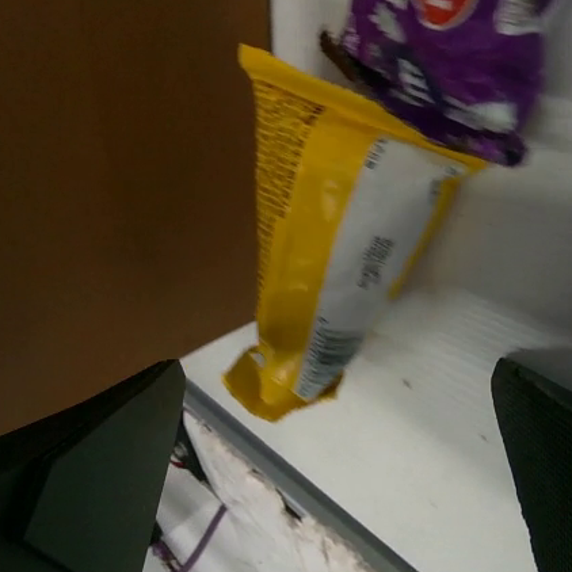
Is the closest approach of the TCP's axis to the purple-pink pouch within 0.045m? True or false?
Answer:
False
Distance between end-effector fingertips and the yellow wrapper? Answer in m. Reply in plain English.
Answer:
About 0.049m from the yellow wrapper.
